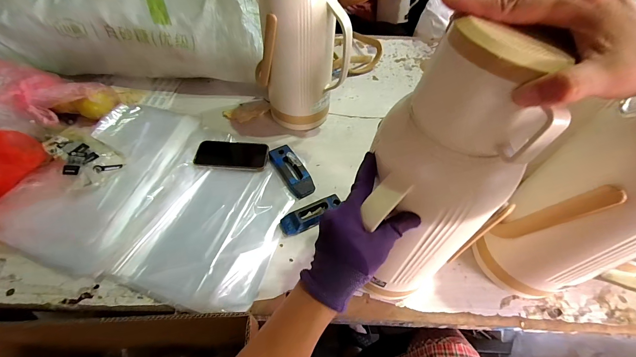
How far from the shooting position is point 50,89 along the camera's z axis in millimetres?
607

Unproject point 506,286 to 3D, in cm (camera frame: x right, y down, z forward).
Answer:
(34.2, 19.6, 50.9)

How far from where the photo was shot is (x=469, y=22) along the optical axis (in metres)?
0.202

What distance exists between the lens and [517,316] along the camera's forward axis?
1.595ft

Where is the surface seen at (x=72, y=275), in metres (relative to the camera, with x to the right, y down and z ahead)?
(-0.419, 0.165, 0.480)

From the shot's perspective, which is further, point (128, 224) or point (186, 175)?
point (186, 175)

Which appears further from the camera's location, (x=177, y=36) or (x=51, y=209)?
(x=177, y=36)

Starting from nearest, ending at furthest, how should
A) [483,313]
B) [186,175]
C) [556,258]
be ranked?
[556,258], [483,313], [186,175]

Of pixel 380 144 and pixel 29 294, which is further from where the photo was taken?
pixel 29 294

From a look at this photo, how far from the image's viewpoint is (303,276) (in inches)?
11.89

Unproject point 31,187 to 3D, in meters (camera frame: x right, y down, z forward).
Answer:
(-0.547, 0.016, 0.538)

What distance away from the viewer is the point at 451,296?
0.496 metres

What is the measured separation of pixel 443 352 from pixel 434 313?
0.273ft

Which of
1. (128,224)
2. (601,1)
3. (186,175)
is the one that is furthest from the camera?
(186,175)

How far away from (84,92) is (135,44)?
0.164 m

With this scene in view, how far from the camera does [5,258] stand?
49.2 centimetres

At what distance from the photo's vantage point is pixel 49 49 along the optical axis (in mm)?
708

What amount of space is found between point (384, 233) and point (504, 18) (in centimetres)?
20.0

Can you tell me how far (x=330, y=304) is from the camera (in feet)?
0.898

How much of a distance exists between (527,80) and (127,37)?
0.823 metres

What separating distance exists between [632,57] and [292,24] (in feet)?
1.549

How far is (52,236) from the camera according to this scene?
0.516m

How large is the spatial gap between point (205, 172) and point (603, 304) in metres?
0.816
